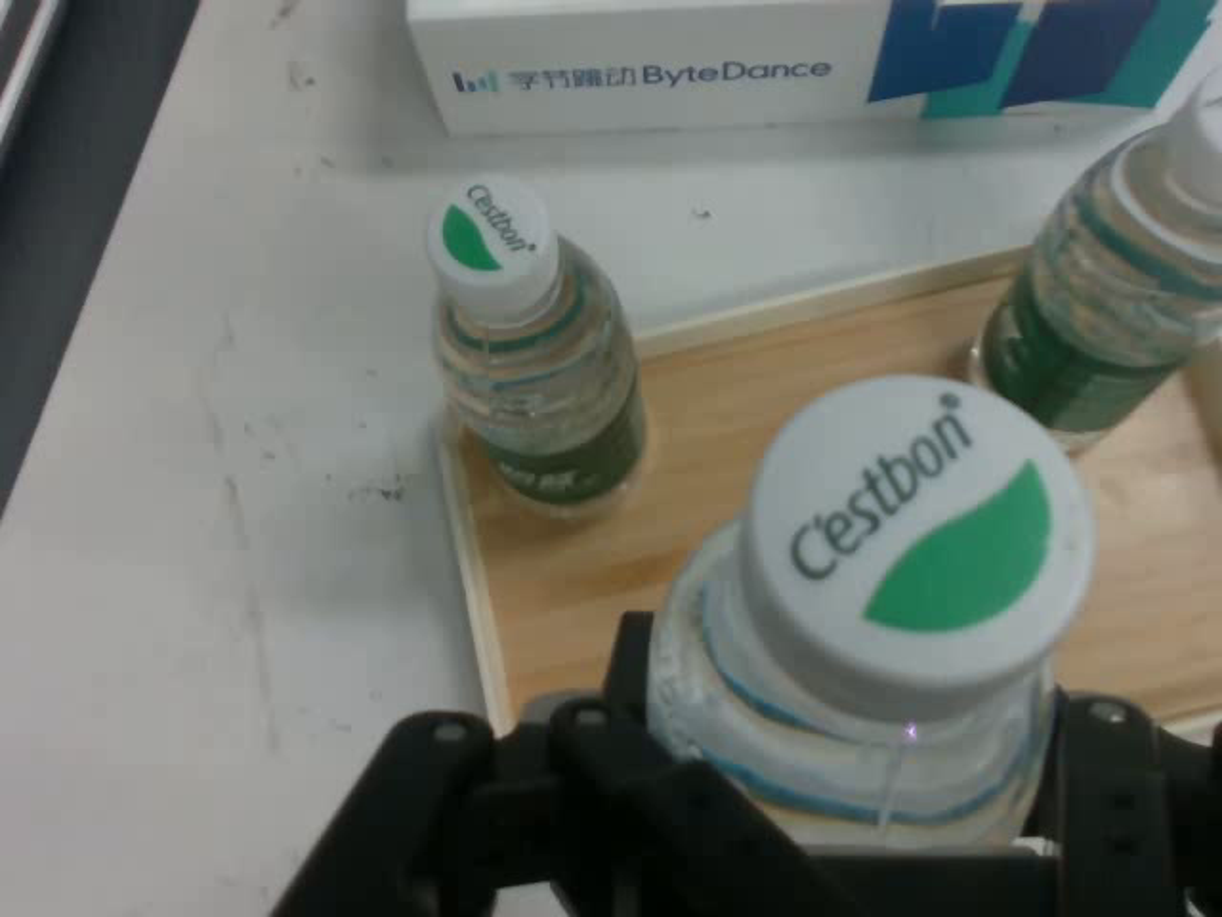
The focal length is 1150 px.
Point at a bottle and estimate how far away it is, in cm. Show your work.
Location: (531, 342)
Edge pixels: (442, 370), (622, 321)
Span in pixels = sqrt((622 - 442)^2 + (370 - 321)^2) = 187 px
Physical span ≈ 5.5 cm
Depth = focal length * physical span / span in pixels = 1150 * 5.5 / 187 = 33.8 cm
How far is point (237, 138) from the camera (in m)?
0.521
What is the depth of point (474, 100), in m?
0.484
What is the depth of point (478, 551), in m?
0.455
